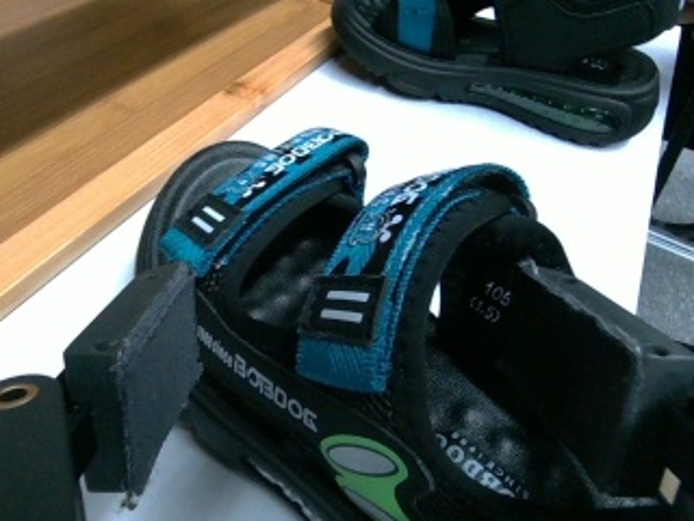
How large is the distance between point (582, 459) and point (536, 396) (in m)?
0.014

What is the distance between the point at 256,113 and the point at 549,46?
160 mm

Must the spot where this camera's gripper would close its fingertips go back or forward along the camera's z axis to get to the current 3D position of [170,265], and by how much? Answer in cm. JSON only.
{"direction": "back", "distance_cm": 2.6}

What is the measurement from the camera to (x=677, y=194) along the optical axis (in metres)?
1.453

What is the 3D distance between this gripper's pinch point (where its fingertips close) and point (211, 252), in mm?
38

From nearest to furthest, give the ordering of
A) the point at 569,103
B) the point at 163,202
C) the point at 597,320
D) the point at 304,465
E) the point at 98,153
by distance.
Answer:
the point at 597,320, the point at 304,465, the point at 163,202, the point at 98,153, the point at 569,103

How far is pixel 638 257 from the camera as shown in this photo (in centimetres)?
22.4

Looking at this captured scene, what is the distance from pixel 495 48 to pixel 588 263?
14.1 cm

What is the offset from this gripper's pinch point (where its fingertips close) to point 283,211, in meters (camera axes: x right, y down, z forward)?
(-0.019, -0.021, 0.017)

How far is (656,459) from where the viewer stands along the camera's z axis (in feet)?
0.237

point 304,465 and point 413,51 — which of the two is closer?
point 304,465

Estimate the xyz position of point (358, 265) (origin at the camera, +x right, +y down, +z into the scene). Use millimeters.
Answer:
(2, 1, 99)

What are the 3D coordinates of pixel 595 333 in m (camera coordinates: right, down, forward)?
(0.039, 0.011, 0.077)

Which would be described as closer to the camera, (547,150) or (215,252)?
(215,252)

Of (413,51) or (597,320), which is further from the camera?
(413,51)

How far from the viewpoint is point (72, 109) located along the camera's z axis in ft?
0.749

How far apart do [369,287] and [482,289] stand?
0.100ft

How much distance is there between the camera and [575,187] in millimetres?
250

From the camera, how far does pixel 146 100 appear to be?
0.241 m

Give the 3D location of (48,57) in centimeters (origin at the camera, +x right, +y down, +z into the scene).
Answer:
(-17.1, -11.6, 25.6)

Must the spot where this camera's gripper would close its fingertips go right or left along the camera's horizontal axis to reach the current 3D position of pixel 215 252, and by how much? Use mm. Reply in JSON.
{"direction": "left", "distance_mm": 35}

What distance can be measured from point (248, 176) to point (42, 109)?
16.3cm

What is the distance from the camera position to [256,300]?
0.433 feet

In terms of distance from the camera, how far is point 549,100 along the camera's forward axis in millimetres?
271

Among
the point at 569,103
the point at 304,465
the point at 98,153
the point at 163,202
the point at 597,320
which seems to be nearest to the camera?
the point at 597,320

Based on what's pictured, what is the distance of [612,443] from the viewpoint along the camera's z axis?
0.074 metres

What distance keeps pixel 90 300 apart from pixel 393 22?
8.73 inches
